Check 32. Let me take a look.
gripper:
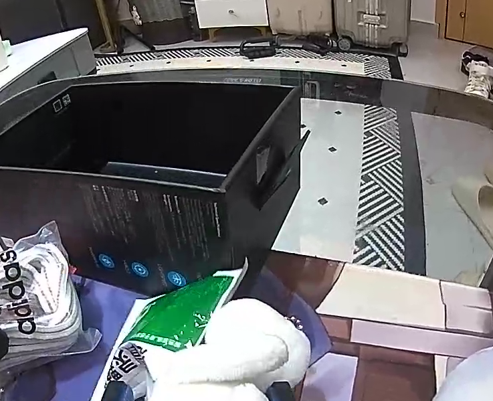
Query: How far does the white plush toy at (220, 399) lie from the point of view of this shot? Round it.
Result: 4 inches
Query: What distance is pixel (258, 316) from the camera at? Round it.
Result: 5 inches
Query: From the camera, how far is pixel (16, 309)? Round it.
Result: 6 inches
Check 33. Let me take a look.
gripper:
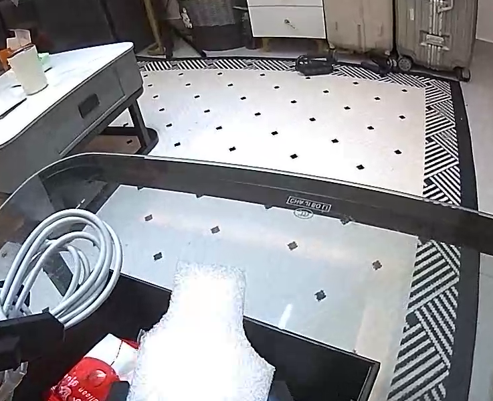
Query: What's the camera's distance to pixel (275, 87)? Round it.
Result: 63 inches
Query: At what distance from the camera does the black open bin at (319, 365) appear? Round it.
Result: 8 inches
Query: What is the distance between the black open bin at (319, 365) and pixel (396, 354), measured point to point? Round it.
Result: 23 inches
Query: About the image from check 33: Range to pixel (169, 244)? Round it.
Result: 38 inches
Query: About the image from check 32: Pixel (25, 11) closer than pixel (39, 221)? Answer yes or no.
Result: no
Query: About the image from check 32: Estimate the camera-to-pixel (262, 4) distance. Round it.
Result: 70 inches
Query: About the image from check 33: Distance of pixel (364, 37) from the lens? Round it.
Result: 65 inches
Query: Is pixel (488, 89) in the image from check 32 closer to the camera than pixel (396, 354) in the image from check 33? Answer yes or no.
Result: no
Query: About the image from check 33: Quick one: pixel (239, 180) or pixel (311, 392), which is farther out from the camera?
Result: pixel (239, 180)
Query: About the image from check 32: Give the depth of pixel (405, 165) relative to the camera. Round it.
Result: 41 inches
